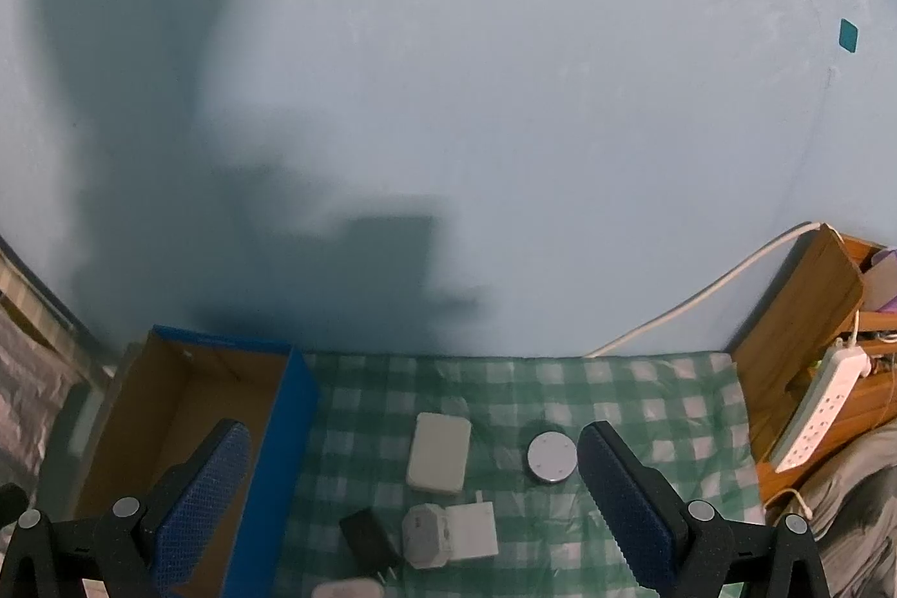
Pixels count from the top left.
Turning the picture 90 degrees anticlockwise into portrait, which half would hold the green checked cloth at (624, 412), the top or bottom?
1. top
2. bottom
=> 1. top
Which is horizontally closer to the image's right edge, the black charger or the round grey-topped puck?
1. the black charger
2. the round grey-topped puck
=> 2. the round grey-topped puck
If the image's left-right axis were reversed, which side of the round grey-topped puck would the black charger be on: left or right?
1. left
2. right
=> 2. right
